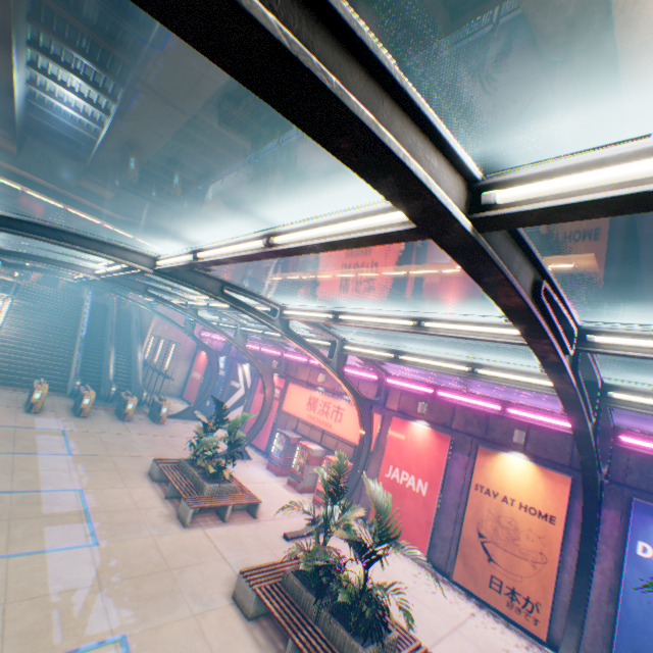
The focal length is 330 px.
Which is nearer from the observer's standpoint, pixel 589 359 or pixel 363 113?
pixel 363 113

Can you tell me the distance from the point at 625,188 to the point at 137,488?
555 inches

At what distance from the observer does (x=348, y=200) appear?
1880 centimetres

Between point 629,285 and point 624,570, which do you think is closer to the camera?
point 624,570

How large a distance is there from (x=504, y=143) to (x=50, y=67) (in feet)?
64.6

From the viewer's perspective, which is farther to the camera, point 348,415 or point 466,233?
point 348,415

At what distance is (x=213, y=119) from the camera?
1520 centimetres

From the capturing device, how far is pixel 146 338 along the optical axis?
27.3 meters

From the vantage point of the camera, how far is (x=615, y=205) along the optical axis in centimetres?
165

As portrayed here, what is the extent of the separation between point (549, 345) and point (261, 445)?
18.1 m

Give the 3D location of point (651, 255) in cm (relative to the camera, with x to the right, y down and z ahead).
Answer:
(1123, -245, 1128)

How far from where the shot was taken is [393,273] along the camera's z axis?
2377 centimetres

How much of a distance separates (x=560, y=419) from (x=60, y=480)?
15.4m

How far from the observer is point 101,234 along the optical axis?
36281mm

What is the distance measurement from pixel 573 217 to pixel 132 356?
30409 millimetres

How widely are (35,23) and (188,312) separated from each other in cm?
1191

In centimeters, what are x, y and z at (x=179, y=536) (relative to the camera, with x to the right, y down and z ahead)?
(-420, 598, 930)

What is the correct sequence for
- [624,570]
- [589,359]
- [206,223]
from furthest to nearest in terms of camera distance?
[206,223], [624,570], [589,359]

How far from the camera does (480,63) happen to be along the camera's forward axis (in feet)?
35.4

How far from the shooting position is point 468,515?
1081cm

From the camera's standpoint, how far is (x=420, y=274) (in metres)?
22.8

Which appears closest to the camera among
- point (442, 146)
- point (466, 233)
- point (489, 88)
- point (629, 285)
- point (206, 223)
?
point (442, 146)

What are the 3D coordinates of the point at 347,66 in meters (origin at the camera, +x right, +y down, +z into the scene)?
(0.09, -1.10, 1.39)
